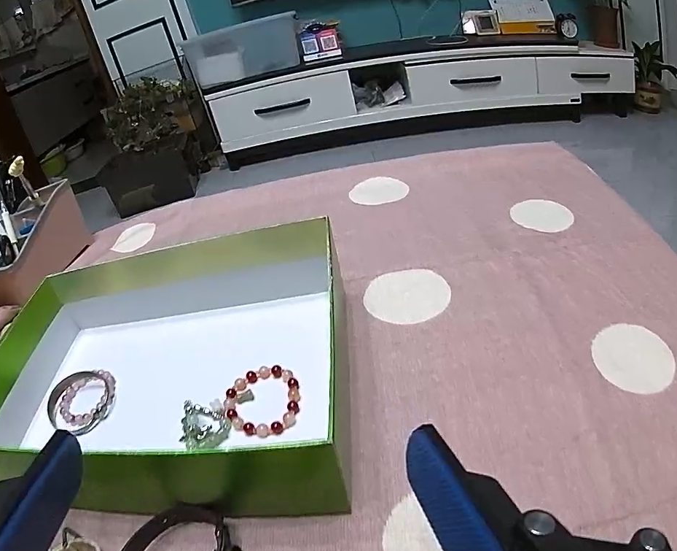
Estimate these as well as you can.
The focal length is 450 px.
Operator: Pixel (x=99, y=155) is how far from the camera? Tell me briefly.
Robot: 2.95 m or so.
Operator: What's the distance from my viewpoint to pixel (x=388, y=128)? Answer in a sentence.
Robot: I'd say 1.89 m.
Operator: What distance is pixel (x=182, y=4) from the camera at? Tell me briefly.
Robot: Depth: 1.73 m.
Operator: depth of pixel (x=109, y=340)
Tell me briefly.
Robot: About 0.38 m.
